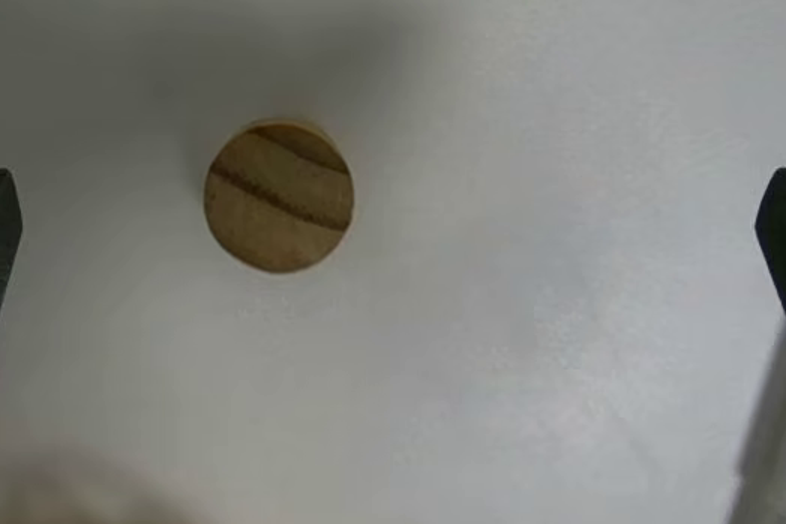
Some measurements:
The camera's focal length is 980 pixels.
Prompt: Does the cork stretch wider than 21 millimetres? Return a boolean.
Response: true

Prompt: Checking: how far is the cork from my camera right now?
Response: around 207 millimetres

